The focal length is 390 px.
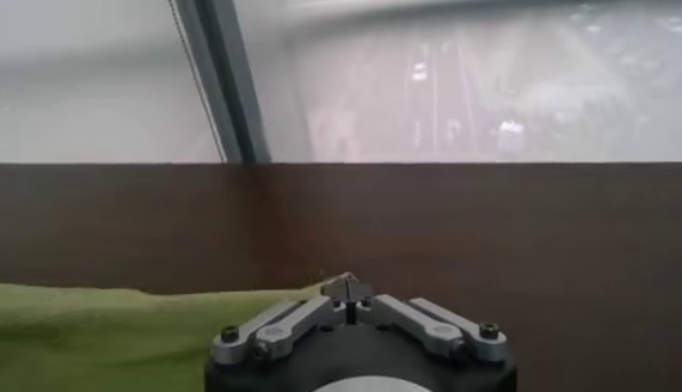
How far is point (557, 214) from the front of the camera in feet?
1.381

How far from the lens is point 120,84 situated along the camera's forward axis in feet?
2.478

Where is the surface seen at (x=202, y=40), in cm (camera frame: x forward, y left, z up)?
(68.8, 24.6, 27.7)

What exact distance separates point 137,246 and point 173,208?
0.244 ft

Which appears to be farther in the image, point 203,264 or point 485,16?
point 485,16

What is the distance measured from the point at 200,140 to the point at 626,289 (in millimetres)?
735

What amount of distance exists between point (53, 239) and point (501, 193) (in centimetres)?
56.6

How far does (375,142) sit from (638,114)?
41.9 centimetres

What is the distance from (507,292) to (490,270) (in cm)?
2.7

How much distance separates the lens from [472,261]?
0.382 m

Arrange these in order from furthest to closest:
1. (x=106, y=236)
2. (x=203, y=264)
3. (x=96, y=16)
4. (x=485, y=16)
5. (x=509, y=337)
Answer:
(x=96, y=16), (x=485, y=16), (x=106, y=236), (x=203, y=264), (x=509, y=337)

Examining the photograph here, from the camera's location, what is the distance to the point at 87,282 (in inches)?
16.56

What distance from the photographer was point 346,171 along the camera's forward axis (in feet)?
1.772

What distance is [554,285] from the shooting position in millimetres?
349

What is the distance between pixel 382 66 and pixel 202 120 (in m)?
0.374

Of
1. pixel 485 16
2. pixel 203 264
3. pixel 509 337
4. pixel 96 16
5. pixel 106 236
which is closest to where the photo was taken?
pixel 509 337

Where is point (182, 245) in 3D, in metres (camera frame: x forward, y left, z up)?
(0.455, 0.187, -0.058)

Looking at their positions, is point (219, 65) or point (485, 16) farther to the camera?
point (219, 65)

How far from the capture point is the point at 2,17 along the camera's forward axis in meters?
0.709

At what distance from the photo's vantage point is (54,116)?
2.682 feet

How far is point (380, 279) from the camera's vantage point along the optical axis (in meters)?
0.378

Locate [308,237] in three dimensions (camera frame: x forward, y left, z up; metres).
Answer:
(0.440, 0.036, -0.046)

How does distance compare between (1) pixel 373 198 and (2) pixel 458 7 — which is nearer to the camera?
(1) pixel 373 198
